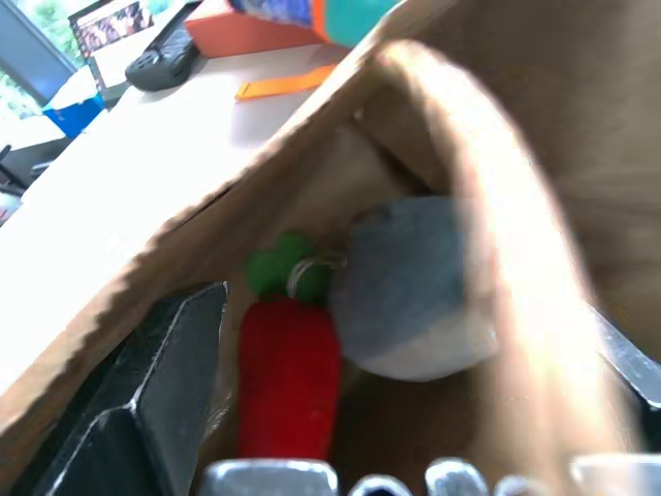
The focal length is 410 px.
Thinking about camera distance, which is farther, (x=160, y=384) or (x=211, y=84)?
(x=211, y=84)

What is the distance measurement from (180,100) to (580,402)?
1.647ft

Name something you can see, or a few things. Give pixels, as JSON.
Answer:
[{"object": "red chili pepper", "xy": [289, 381]}]

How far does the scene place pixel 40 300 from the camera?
36.0 centimetres

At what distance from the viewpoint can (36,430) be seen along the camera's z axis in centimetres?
6.6

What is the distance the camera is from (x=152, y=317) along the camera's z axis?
0.07 m

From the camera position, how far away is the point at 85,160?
49.2 centimetres

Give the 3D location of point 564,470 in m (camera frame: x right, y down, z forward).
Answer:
(0.034, 0.031, 0.057)

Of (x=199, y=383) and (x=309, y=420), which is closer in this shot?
(x=199, y=383)

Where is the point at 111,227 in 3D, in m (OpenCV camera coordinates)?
(-0.200, -0.020, 0.378)

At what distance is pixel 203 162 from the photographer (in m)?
0.37

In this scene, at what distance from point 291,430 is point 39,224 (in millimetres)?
443

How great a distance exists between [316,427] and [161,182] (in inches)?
12.42

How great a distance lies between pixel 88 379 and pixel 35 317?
13.79 inches

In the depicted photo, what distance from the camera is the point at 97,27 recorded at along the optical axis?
2.768 feet

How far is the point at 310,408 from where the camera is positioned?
0.14 m

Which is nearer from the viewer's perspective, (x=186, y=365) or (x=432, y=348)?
(x=186, y=365)

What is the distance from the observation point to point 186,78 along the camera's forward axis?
501mm
